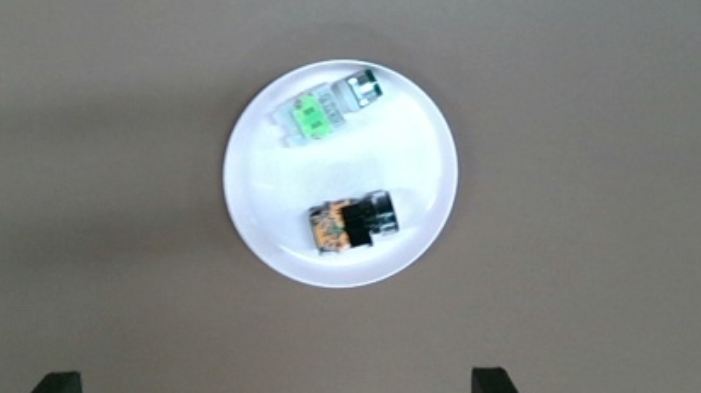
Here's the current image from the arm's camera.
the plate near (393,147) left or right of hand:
right
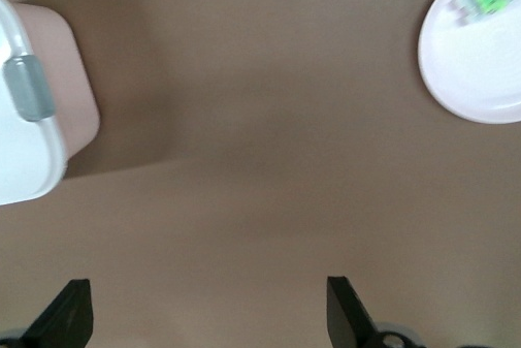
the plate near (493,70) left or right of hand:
right
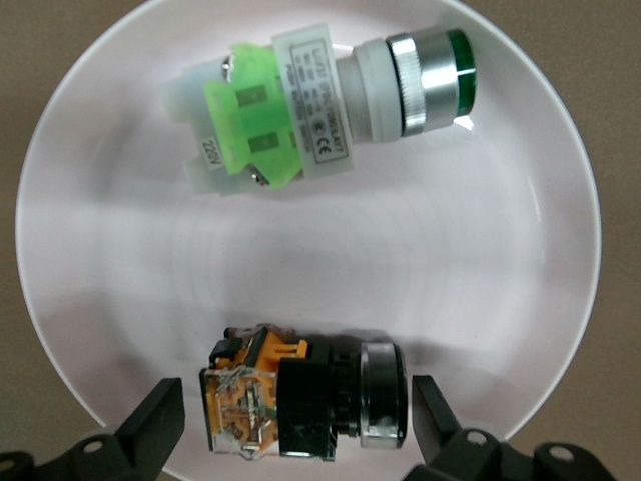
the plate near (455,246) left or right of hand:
right
